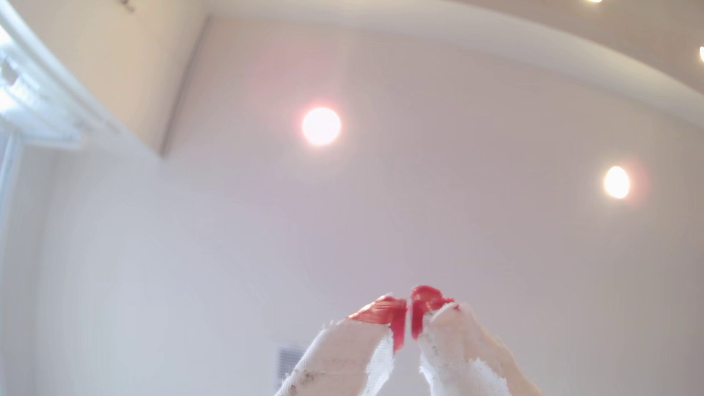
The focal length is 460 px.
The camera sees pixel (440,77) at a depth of eighty centimetres.
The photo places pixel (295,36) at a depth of seventy-nine centimetres.
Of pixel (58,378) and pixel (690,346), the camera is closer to pixel (58,378).
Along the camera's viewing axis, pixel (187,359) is sixty-nine centimetres out.
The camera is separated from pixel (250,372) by seventy centimetres.
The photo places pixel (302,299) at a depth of seventy-three centimetres.
